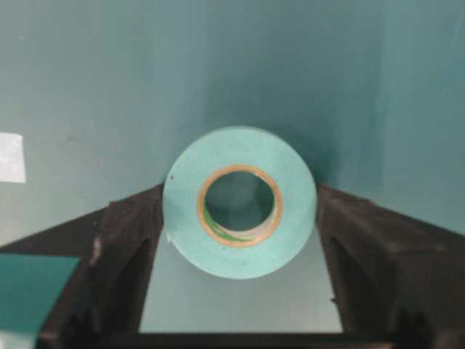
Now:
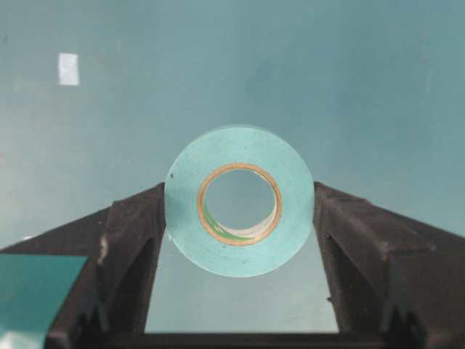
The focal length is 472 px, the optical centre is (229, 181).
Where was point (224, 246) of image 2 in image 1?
moved
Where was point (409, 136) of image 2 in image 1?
out of view
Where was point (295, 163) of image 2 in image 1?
moved
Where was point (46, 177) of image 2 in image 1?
out of view
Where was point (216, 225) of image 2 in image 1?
moved
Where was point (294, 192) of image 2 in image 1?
moved
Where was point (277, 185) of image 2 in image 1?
moved
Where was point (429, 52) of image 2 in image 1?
out of view
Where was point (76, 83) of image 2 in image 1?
[19, 176]
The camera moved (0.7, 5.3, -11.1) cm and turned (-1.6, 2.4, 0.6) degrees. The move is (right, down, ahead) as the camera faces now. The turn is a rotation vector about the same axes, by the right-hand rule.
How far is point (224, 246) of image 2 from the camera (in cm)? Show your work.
Match in image 1: it moved, so can't triangulate
Depth by eye ≈ 16.1 cm
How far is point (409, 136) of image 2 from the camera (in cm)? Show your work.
Match in image 1: out of view, so can't triangulate
Depth by eye ≈ 29.4 cm
